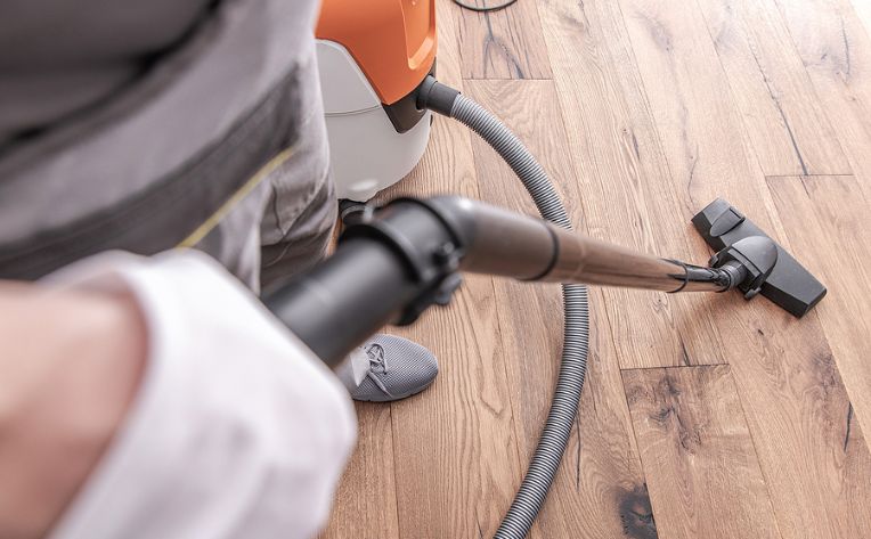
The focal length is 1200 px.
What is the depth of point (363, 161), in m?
2.28
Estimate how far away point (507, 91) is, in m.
2.58
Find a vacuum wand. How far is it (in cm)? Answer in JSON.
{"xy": [474, 243], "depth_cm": 132.7}
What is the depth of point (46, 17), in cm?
117.6
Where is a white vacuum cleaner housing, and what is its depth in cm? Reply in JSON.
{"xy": [363, 129], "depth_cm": 220.6}
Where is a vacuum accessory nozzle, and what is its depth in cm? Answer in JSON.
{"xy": [756, 259], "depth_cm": 228.8}
